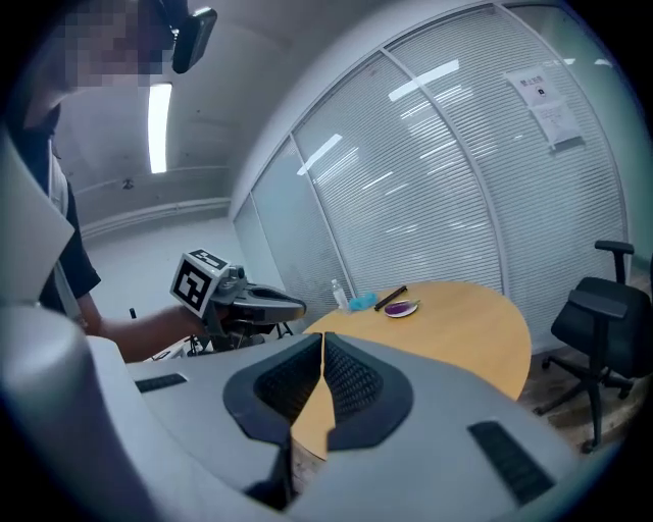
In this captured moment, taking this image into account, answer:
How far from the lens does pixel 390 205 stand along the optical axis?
0.943 metres

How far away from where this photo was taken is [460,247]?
0.740m

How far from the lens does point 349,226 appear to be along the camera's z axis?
3.884 ft

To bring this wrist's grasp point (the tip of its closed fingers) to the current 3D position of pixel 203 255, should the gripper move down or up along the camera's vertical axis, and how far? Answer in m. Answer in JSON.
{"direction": "up", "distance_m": 0.061}

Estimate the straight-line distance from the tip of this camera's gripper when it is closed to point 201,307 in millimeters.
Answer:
164

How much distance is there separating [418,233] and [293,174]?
1.258 metres

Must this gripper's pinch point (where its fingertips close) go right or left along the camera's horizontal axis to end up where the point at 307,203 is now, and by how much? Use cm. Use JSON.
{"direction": "left", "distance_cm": 17.8}

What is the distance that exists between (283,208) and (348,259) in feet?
3.101

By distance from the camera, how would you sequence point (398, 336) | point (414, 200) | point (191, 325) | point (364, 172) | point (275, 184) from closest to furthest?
point (191, 325) → point (398, 336) → point (414, 200) → point (364, 172) → point (275, 184)

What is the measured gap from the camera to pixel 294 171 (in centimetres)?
138.6

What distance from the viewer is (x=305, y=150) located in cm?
123.0

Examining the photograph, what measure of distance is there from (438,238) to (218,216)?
349.8 cm

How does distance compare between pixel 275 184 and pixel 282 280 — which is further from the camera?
pixel 282 280

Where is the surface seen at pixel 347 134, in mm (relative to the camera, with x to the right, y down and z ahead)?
(149, -944, 955)

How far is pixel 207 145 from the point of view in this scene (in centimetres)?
187.7

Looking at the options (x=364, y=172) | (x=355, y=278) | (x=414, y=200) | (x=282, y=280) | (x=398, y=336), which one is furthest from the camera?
(x=282, y=280)

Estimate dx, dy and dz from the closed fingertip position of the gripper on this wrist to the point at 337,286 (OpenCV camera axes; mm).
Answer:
(65, 103, 792)

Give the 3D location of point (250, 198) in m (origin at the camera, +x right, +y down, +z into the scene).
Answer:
(-1.128, -0.916, 2.038)

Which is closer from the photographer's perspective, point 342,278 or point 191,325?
point 191,325

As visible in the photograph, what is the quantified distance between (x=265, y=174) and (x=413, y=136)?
5.354ft

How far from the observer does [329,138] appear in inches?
41.45

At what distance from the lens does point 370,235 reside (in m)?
1.090

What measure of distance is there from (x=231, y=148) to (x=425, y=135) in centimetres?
294.9

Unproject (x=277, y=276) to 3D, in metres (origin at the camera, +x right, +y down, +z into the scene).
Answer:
(-0.708, 0.229, 2.102)

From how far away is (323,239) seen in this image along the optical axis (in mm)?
1381

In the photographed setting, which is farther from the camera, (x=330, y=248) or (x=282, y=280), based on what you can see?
(x=282, y=280)

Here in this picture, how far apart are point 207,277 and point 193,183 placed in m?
3.801
